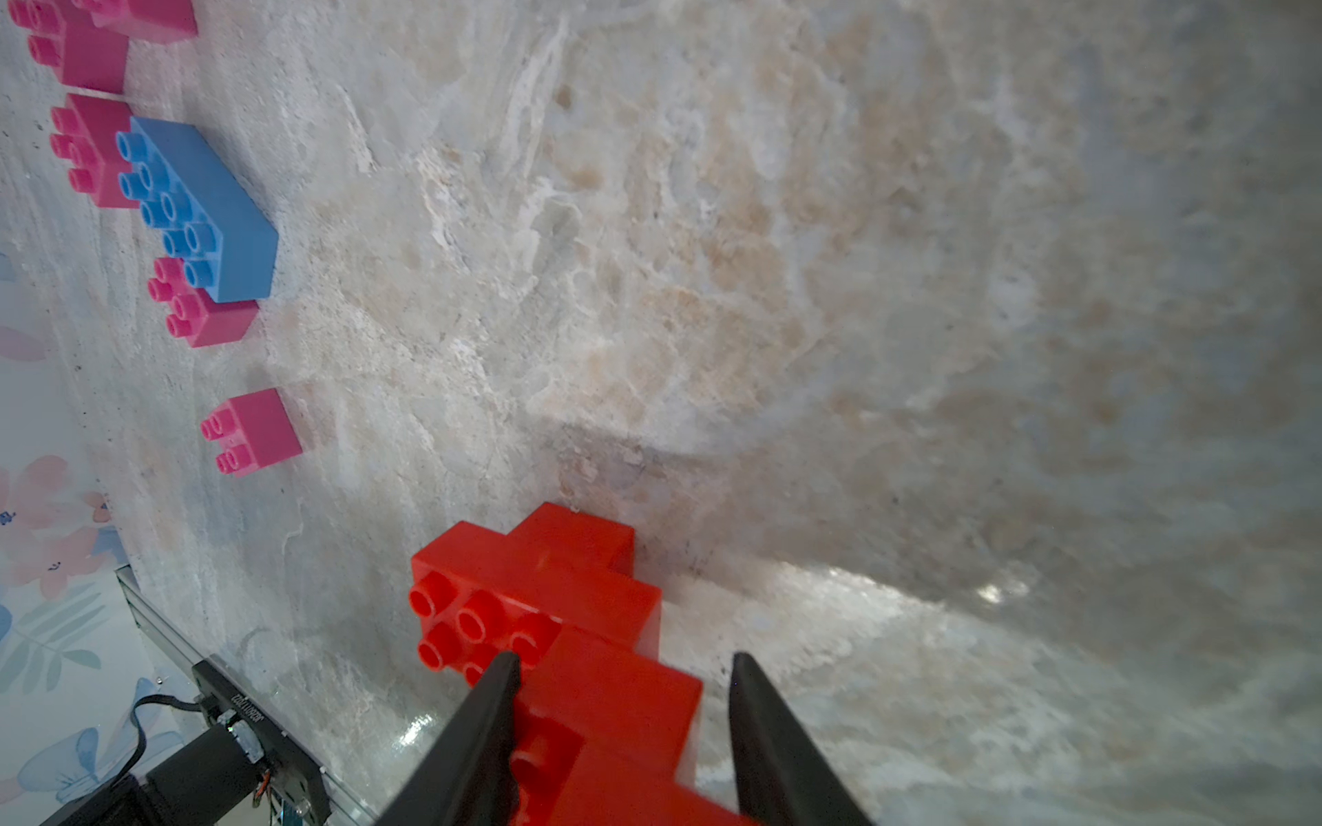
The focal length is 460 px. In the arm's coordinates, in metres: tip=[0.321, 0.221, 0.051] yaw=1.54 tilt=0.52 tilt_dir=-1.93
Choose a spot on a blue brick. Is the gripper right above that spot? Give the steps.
Blue brick: at (200, 208)
Spot straight below the gripper: (636, 678)
Gap right in the picture ≈ -0.190 m
Gap up in the picture ≈ 0.092 m
Picture right, in the arm's axes = (cos(yaw), sin(yaw)) = (cos(1.54), sin(1.54)) = (0.031, 1.000)
Picture up, in the arm's axes = (-sin(yaw), cos(yaw)) = (-1.000, 0.031)
Move = gap right × picture right + gap up × picture up = -0.190 × (0.031, 1.000) + 0.092 × (-1.000, 0.031) = (-0.098, -0.187) m
Target = tip + move = (0.321, 0.221) + (-0.098, -0.187) = (0.223, 0.034) m
Distance to move = √((-0.098)² + (-0.187)²) = 0.211 m
Lined up (within 0.02 m)? 0.211 ≥ 0.02, so no
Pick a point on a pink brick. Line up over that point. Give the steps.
Pink brick: at (250, 425)
Spot straight below the gripper: (636, 678)
Gap right in the picture ≈ -0.209 m
Gap up in the picture ≈ 0.010 m
Picture right, in the arm's axes = (cos(yaw), sin(yaw)) = (cos(1.54), sin(1.54)) = (0.031, 1.000)
Picture up, in the arm's axes = (-sin(yaw), cos(yaw)) = (-1.000, 0.031)
Move = gap right × picture right + gap up × picture up = -0.209 × (0.031, 1.000) + 0.010 × (-1.000, 0.031) = (-0.016, -0.209) m
Target = tip + move = (0.321, 0.221) + (-0.016, -0.209) = (0.305, 0.012) m
Distance to move = √((-0.016)² + (-0.209)²) = 0.210 m
Lined up before the move (within 0.02 m)? 0.210 ≥ 0.02, so no
